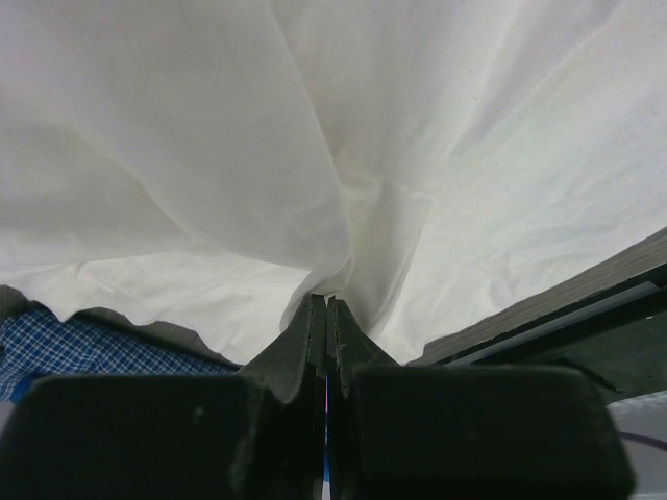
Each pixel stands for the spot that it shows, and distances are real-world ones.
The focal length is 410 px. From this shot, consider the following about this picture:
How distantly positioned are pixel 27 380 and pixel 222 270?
7.10 inches

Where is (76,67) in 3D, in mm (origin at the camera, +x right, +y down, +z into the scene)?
(-86, -62, 135)

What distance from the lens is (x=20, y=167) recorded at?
0.558 feet

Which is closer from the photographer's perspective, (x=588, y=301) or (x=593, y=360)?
(x=588, y=301)

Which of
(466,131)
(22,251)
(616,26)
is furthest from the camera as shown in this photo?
(22,251)

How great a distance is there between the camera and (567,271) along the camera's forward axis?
0.187m

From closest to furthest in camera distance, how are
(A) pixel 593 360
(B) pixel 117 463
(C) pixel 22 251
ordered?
(B) pixel 117 463 < (C) pixel 22 251 < (A) pixel 593 360

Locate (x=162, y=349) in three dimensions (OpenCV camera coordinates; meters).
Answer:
(-0.135, 0.076, 0.318)

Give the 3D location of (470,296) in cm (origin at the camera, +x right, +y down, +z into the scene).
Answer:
(7.3, 2.4, 21.9)

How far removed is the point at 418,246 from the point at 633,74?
0.332 feet

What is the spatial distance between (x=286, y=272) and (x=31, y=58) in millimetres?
135

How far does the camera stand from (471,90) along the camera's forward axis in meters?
0.129

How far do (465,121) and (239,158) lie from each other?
0.084m

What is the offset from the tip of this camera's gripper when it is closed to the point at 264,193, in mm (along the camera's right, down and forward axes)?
(-26, -43, 19)

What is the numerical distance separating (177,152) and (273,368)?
11.1 cm

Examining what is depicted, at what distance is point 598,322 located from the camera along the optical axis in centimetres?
25.3

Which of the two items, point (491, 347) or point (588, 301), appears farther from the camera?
point (491, 347)

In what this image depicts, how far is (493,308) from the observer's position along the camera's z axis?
0.732 feet

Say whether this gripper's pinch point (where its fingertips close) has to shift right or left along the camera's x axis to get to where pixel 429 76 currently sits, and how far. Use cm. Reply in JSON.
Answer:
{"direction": "right", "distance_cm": 3.4}

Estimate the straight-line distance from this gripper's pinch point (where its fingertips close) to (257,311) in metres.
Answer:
0.108

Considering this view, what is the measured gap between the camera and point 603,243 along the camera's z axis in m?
0.172

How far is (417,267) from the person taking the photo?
0.207 metres

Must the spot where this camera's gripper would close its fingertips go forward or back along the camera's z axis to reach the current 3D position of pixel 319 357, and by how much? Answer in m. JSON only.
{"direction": "back", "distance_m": 0.063}

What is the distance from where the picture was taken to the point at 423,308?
234 millimetres

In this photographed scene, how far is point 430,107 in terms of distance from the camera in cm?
13.6

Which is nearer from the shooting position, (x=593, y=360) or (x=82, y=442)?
(x=82, y=442)
